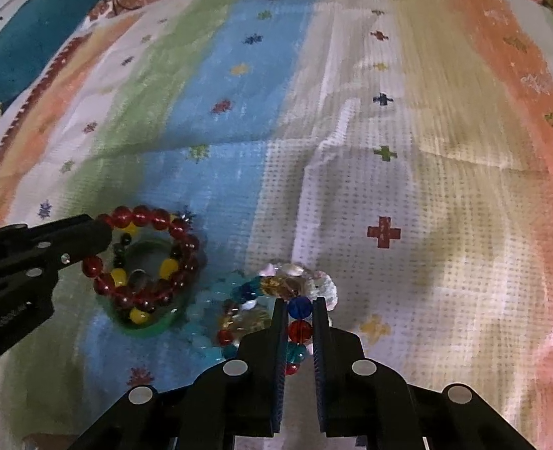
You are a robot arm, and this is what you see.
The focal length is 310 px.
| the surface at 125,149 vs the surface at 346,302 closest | the surface at 346,302 |
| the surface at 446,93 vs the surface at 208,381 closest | the surface at 208,381 |
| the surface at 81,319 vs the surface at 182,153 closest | the surface at 81,319 |
